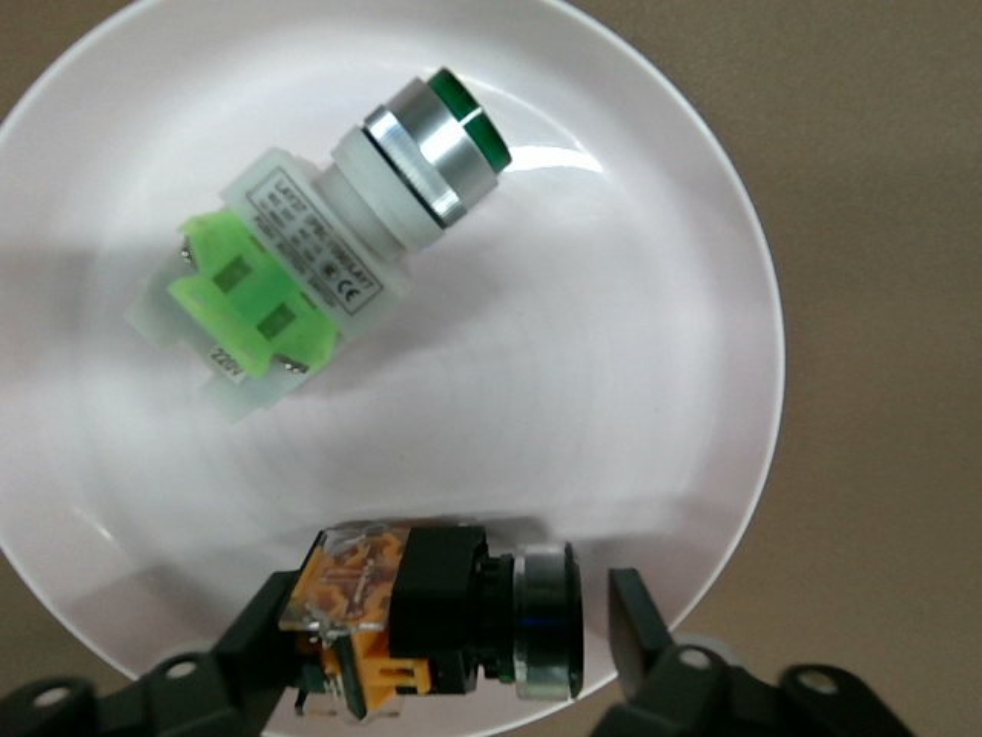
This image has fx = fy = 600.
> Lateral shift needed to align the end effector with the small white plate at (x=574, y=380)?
3.1 cm right
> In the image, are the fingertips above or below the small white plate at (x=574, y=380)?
below
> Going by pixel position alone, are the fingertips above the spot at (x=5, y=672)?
yes
